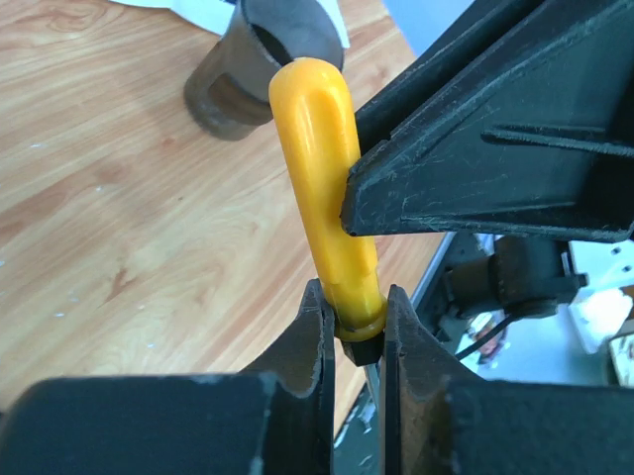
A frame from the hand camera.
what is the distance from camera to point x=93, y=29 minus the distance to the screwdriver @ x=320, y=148 It's 23.2 cm deeper.
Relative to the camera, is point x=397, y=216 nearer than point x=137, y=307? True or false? True
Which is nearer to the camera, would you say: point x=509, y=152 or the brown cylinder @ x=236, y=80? Looks like point x=509, y=152.
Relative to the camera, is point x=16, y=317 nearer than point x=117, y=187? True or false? True
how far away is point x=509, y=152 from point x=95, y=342 The distance is about 26.0 cm.
